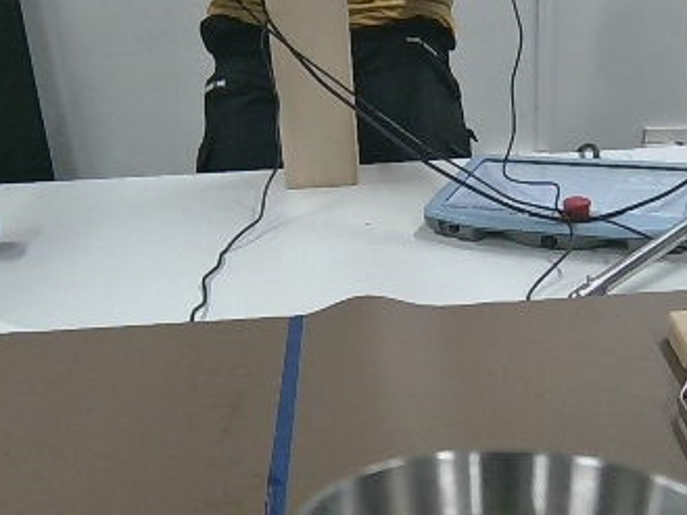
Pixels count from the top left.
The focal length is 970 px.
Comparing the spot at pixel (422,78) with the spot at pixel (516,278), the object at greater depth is the spot at pixel (422,78).
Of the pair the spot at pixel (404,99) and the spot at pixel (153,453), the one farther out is the spot at pixel (404,99).
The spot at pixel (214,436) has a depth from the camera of 0.53 m.
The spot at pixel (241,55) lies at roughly 1.60 m from the camera.
